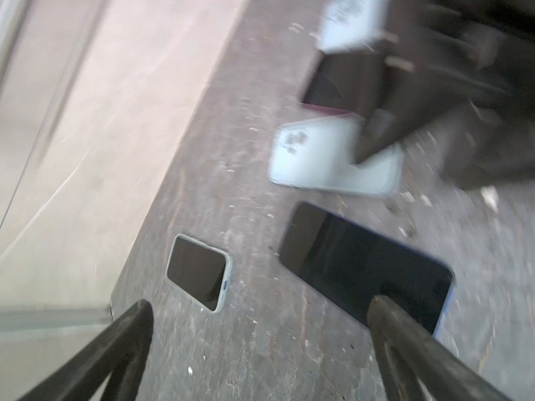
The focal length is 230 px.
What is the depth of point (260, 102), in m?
0.38
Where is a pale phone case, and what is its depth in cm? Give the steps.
Position in the image: (197, 275)
Endpoints: (189, 294), (210, 246)
Size in the image = sqrt((210 - 189)^2 + (294 - 246)^2) = 52 px
Physical size: about 7.5 cm
Distance = focal length * physical size / size in the image = 230 * 7.5 / 52 = 33.2 cm
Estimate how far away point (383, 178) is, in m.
0.22
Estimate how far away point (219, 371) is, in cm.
28.2
